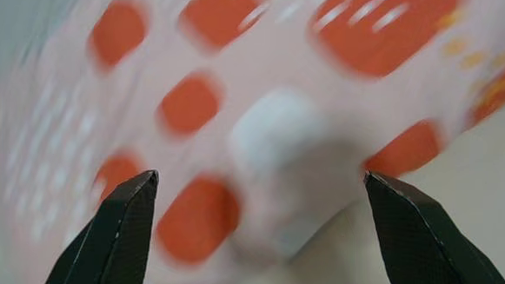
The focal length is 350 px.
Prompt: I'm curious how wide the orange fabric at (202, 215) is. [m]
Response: 0.051

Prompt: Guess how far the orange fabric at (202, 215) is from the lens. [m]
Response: 0.203

